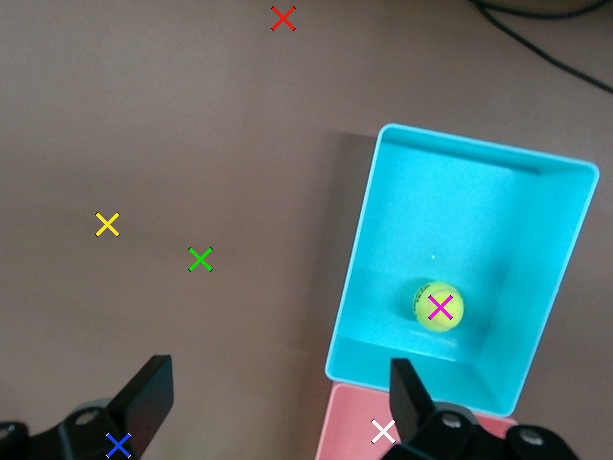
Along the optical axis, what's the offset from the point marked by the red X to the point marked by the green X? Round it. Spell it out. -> Seven centimetres.
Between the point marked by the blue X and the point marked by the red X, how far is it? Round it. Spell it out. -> Fifty-one centimetres.
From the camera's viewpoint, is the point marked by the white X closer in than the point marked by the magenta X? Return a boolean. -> False
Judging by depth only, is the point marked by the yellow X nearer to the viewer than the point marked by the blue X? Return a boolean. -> False
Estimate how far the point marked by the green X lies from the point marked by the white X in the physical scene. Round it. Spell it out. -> Forty centimetres.
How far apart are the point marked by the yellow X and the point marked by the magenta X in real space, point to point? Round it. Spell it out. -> Forty-nine centimetres.
